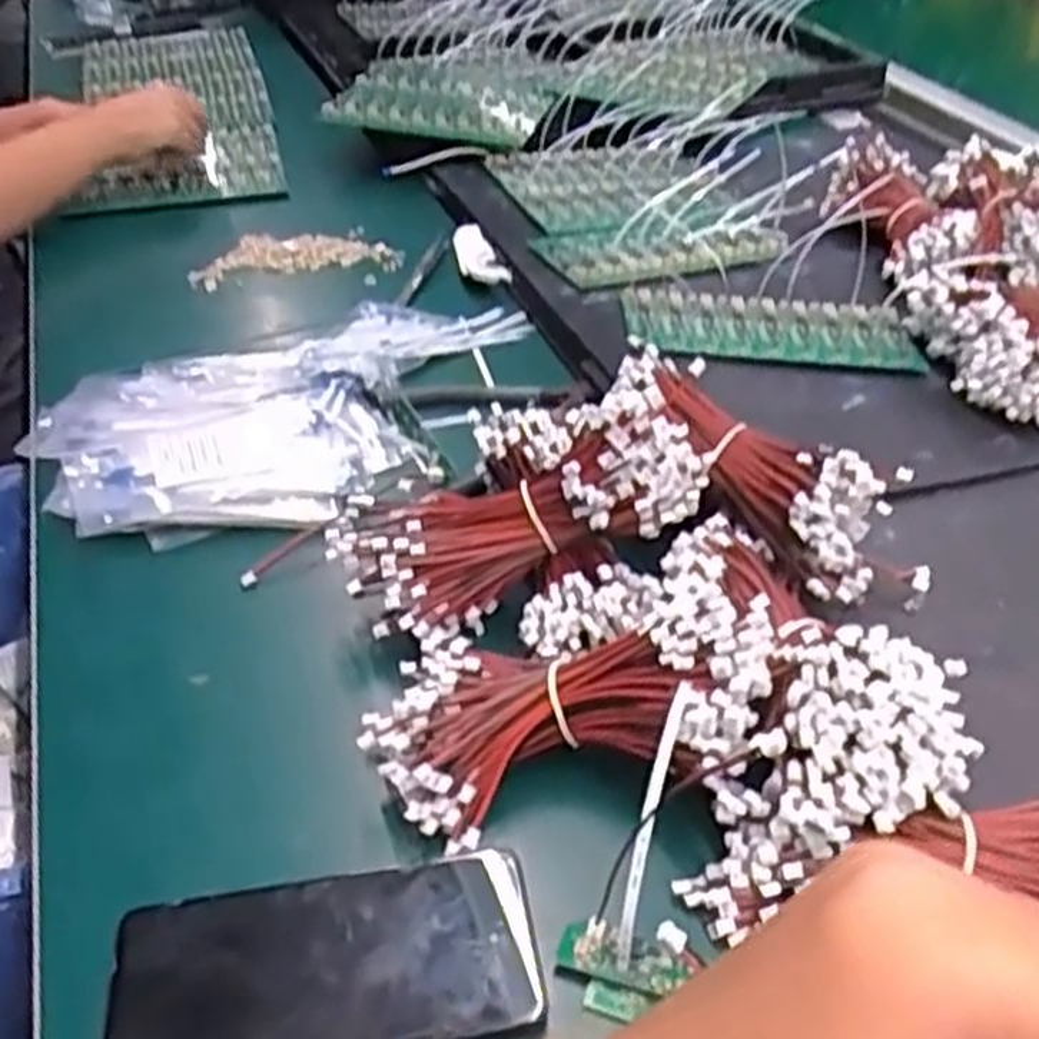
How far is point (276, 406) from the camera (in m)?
0.654
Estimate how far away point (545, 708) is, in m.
0.435
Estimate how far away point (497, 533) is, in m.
0.483
